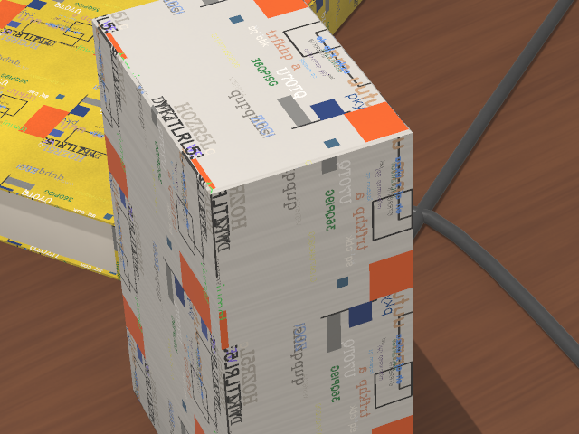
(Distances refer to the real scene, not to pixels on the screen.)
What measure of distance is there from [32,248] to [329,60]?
0.230 meters

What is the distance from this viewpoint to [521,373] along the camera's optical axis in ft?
2.595

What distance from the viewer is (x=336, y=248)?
0.649m

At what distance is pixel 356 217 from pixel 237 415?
7.7 cm

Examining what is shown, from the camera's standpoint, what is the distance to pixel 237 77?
2.158 ft

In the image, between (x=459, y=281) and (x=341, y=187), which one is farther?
(x=459, y=281)

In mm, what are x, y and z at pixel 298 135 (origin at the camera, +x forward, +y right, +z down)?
(634, 3, -24)

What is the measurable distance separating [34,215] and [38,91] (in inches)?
2.66

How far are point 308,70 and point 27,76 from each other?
0.864ft

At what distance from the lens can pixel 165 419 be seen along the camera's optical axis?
2.476 ft

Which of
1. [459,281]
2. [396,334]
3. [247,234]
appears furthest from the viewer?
[459,281]

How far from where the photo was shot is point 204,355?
0.676 m

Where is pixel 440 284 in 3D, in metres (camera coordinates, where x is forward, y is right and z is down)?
(0.830, 0.058, 0.026)

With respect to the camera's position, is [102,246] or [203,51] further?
[102,246]

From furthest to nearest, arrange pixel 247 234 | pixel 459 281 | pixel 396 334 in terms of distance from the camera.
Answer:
1. pixel 459 281
2. pixel 396 334
3. pixel 247 234

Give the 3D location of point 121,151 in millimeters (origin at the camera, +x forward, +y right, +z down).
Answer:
(700, -54, -21)

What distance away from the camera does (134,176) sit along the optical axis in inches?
27.30

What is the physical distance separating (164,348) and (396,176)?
12.4cm

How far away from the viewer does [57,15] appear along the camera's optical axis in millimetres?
929

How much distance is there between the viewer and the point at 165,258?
2.254ft

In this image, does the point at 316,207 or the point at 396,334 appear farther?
the point at 396,334

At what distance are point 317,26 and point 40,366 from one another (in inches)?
7.81

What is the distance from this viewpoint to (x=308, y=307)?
2.164 feet
